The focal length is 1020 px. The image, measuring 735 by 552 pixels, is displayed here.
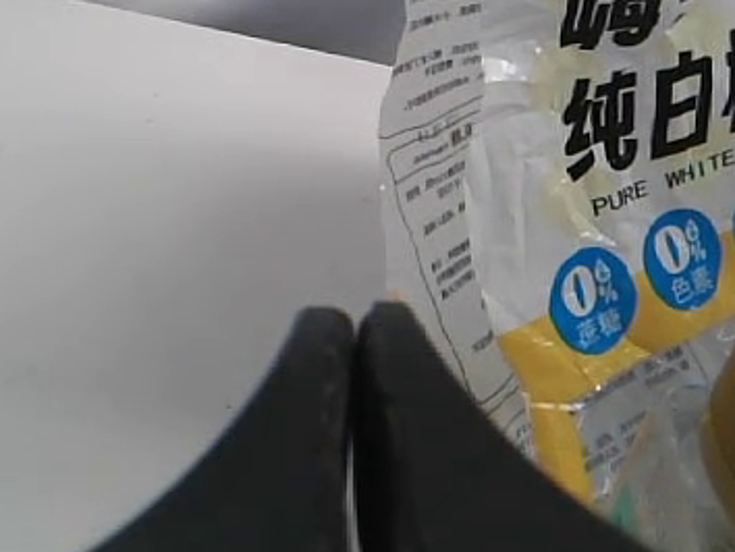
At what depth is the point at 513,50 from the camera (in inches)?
9.00

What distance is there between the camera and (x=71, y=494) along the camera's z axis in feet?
1.140

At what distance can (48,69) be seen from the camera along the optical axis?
563mm

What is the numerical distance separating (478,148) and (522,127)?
0.040ft

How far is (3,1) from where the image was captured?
2.021ft

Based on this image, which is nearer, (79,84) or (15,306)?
(15,306)

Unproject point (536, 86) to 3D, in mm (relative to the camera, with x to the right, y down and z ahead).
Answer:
(39, -44, 233)

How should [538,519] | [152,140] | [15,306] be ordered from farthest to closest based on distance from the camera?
[152,140] → [15,306] → [538,519]

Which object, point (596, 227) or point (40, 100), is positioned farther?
point (40, 100)

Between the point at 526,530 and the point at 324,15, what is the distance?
68.8cm

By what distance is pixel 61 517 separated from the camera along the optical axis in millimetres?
340

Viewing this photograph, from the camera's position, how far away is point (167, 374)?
1.301 feet

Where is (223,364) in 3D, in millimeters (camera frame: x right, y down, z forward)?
(-57, 34, 407)

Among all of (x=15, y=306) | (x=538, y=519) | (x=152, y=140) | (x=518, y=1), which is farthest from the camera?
(x=152, y=140)

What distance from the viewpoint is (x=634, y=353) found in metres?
0.264

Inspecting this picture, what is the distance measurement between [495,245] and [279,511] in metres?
0.167

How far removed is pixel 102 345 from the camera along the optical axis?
1.319ft

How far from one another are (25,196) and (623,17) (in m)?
0.319

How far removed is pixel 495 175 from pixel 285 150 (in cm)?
32.6

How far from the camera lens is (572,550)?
0.233 feet

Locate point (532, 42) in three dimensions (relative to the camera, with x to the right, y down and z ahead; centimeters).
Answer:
(3.8, -5.3, 22.9)

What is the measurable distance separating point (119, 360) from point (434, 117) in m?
0.193

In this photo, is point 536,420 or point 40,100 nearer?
point 536,420
